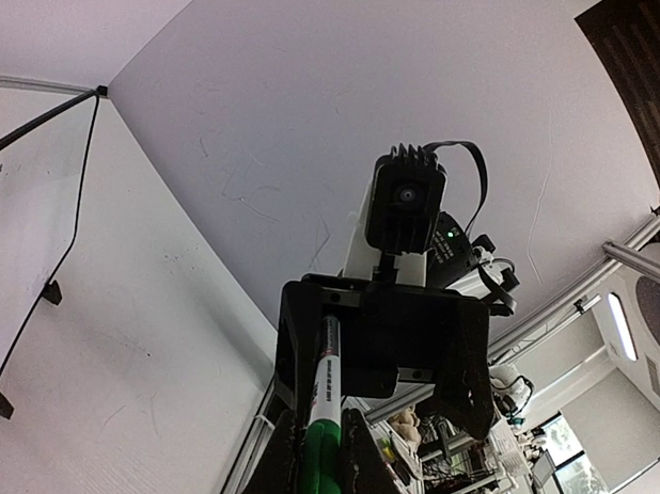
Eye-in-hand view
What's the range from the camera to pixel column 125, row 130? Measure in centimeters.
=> The camera is 69.0 centimeters from pixel column 125, row 130.
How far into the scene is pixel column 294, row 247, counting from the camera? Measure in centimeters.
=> Close to 77.0 centimeters.
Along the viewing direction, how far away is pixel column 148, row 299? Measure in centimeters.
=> It's about 50.1 centimeters away.
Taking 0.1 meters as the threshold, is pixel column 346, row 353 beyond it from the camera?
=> yes
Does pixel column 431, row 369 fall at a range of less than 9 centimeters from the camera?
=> no
